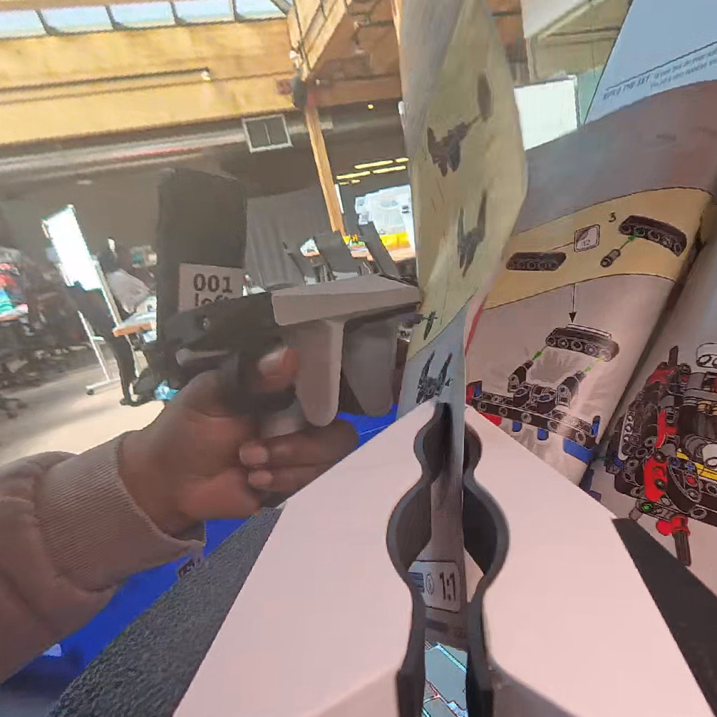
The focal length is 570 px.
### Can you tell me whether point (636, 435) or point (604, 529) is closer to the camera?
point (604, 529)

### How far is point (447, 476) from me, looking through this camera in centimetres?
12.4 centimeters

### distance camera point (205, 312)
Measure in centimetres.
27.4 centimeters

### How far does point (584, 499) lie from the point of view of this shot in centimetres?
9.2 centimeters

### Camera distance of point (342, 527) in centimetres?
9.0 centimeters

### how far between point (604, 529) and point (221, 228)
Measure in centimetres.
30.3 centimeters

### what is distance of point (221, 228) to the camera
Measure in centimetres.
35.0 centimeters

